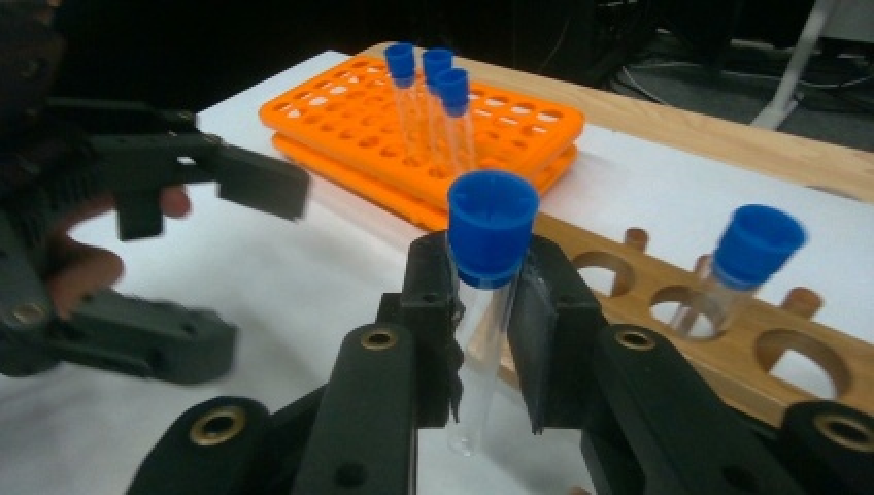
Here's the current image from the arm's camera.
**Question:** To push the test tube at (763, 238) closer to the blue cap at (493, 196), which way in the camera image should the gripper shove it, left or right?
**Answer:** left

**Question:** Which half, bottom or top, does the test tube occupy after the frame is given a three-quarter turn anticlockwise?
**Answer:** bottom

